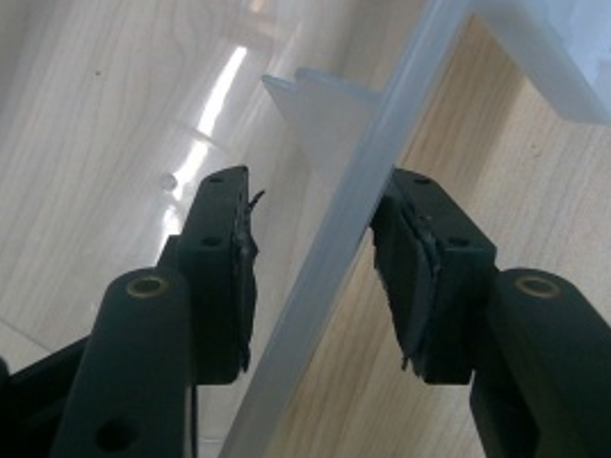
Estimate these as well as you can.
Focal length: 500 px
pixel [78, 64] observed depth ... 7.1 in
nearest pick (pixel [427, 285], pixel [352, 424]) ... Pixel [427, 285]
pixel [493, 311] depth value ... 3.0 in
